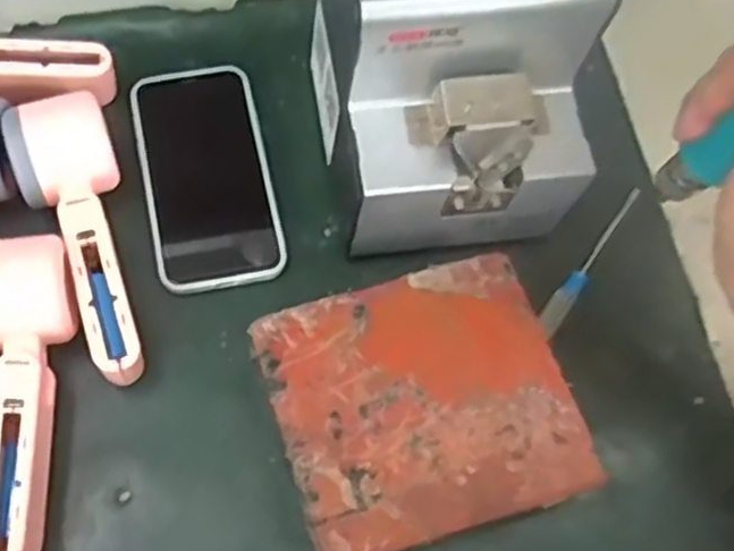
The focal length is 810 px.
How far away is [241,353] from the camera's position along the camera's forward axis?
445 millimetres

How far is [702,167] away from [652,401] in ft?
0.470

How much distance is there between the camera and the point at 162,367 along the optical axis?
43.4 cm

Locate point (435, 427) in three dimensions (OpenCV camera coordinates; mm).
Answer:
(32, 76, 404)

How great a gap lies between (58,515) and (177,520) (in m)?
0.063

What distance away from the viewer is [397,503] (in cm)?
39.1

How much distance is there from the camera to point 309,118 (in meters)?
0.509

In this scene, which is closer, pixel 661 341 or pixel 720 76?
pixel 720 76

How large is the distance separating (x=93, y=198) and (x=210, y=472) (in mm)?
160

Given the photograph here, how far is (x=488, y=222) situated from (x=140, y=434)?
22.5 cm

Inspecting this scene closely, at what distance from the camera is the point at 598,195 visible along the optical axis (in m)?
0.533

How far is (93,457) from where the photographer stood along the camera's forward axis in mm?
417

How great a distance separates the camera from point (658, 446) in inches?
18.66

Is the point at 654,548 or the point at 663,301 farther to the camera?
the point at 663,301

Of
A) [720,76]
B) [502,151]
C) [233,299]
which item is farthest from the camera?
[233,299]

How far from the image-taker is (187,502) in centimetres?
41.4

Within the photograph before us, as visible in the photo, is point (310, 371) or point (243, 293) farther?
point (243, 293)

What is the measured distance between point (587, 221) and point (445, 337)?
161mm

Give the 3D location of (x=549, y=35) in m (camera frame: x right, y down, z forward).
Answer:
(0.087, -0.117, 0.413)

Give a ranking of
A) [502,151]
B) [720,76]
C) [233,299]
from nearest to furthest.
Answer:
1. [720,76]
2. [502,151]
3. [233,299]

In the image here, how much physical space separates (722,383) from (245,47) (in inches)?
13.67

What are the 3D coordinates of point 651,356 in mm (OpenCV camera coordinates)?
(163, 48, 493)

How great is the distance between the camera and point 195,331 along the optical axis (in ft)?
1.471
